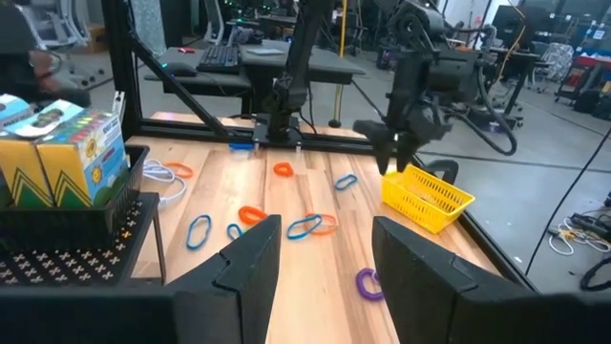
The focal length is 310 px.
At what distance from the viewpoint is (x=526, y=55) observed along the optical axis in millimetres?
3525

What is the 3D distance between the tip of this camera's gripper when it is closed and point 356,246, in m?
0.423

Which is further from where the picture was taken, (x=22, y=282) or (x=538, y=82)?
(x=538, y=82)

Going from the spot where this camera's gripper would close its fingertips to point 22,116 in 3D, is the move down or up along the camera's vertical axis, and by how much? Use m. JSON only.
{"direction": "up", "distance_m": 0.063}

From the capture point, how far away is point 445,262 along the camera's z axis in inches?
2.78

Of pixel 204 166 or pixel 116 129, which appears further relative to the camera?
pixel 204 166

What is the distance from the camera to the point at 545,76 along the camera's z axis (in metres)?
5.162

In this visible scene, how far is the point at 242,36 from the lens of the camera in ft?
4.410

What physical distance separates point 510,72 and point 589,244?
2428 mm

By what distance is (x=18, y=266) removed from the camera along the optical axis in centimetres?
23.3

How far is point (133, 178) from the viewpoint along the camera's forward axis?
10.99 inches

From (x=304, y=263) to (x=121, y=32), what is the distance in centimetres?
60.1

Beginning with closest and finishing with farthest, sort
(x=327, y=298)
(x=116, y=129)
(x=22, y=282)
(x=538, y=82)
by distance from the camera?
1. (x=22, y=282)
2. (x=116, y=129)
3. (x=327, y=298)
4. (x=538, y=82)

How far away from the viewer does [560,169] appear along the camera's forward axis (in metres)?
3.146

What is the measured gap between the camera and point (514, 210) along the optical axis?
2329mm

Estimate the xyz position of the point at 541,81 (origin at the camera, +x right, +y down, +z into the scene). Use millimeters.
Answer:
(4106, -1579, 5260)

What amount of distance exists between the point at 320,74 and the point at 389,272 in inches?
44.26

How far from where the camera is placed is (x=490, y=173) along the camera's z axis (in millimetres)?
2861

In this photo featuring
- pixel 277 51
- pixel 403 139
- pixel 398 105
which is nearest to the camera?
pixel 398 105

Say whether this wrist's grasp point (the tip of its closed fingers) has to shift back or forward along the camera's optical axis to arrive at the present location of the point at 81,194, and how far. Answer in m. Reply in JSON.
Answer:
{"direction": "forward", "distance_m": 0.117}

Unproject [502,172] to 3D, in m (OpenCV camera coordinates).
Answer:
(1.898, -0.012, 2.916)

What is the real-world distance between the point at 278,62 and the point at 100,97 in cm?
305.3

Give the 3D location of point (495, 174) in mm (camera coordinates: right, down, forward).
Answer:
(1795, 6, 2855)

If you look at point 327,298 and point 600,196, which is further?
point 600,196

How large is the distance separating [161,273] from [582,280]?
225.3cm

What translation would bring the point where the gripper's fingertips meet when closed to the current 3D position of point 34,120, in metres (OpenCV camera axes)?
(-0.208, -0.057, 0.117)

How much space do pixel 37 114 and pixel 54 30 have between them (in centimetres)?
391.5
